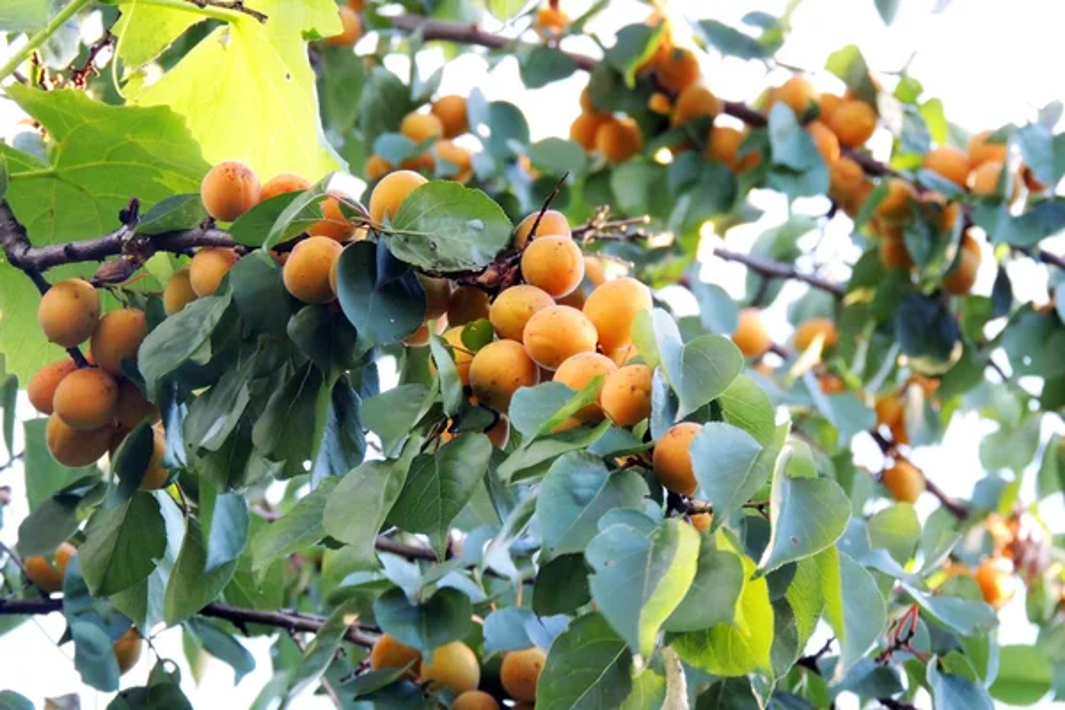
**Question:** distance camera the yellow apricot near [558, 336]
(in centimetres) Roughly is fine.
**Answer:** 102 cm.

**Question:** Nearer to camera: pixel [478, 247], or the green leaf near [641, 577]?
**Answer:** The green leaf near [641, 577].

**Question:** 180 cm: is pixel [474, 315] farther than that from the camera? Reply YES or NO.
**Answer:** NO.

**Question:** How far back from the lens is pixel [78, 334]? (in centimetres) Roughly is fine.
**Answer:** 116 cm.

**Question:** Guess how far pixel [423, 449] is from the lens. (in centimetres) Roughly is fine.
**Answer:** 104 cm.

**Question:** If you stretched a string from the green leaf near [641, 577] straight to the yellow apricot near [558, 336], how long would it be? (in centimetres) Roughly is fine.
**Answer:** 18 cm.

**Question:** Determine the distance from pixel [478, 247] to pixel [78, 334]. (in centimetres) Roughly is fine.
**Answer:** 26 cm.

**Question:** If you stretched a string from pixel [423, 449] straight to pixel [474, 315], how long would it be? (in centimetres) Roughly is fine.
**Answer:** 11 cm.

